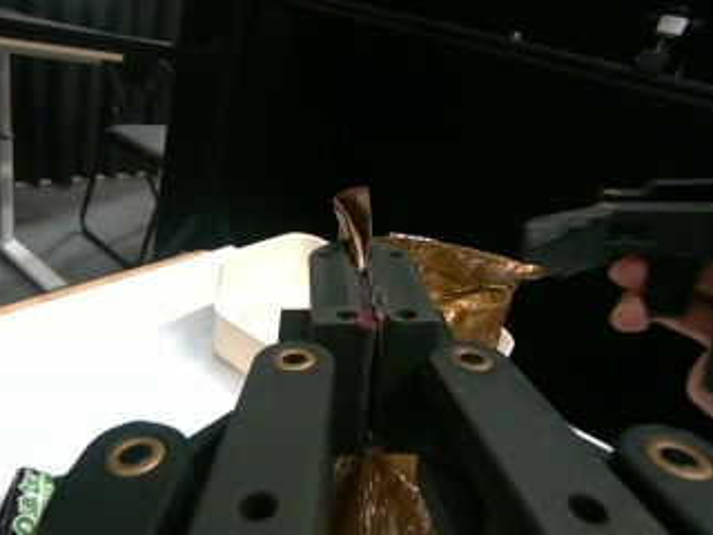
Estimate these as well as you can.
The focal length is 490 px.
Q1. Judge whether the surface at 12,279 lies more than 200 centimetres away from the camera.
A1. No.

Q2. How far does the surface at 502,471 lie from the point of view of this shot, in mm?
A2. 51 millimetres.

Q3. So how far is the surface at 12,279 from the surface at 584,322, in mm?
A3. 1613 millimetres.

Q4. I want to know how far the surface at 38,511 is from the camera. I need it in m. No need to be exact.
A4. 0.23 metres.

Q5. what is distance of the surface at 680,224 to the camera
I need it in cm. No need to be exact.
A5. 20 centimetres.

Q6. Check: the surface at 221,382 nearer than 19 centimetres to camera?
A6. No.

